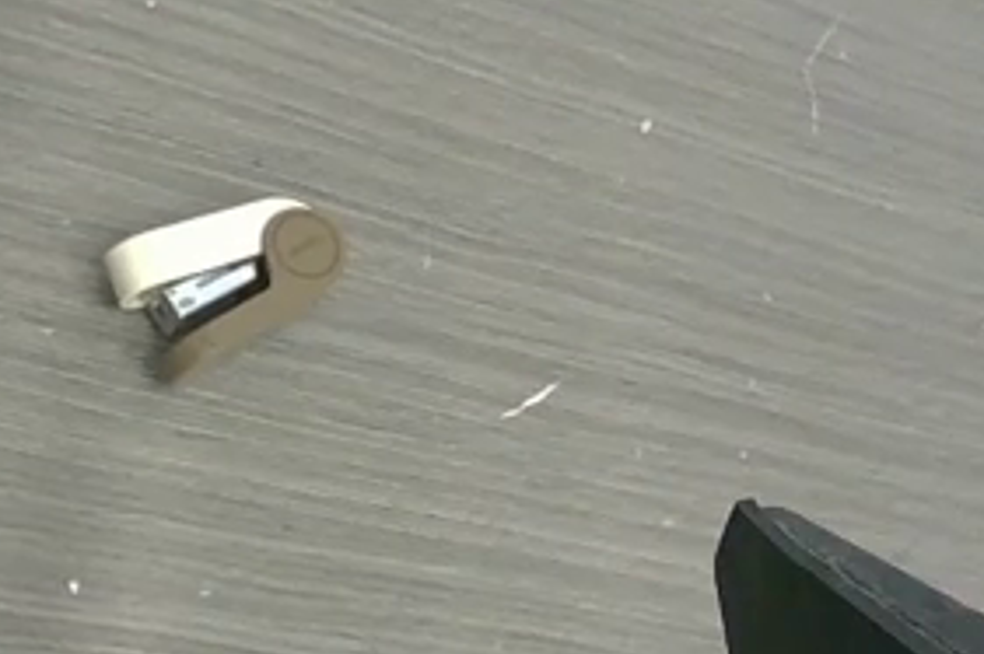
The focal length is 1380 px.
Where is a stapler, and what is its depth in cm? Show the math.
Location: (222, 278)
Edges: (148, 313), (327, 217)
Size in the image = √((327 − 148)² + (313 − 217)²) = 203 px
Physical size ≈ 6.0 cm
Depth = focal length × physical size ÷ size in the image = 1380 × 6.0 ÷ 203 = 40.8 cm
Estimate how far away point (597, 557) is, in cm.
43.6
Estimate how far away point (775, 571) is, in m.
0.130
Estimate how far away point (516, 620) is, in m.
0.419
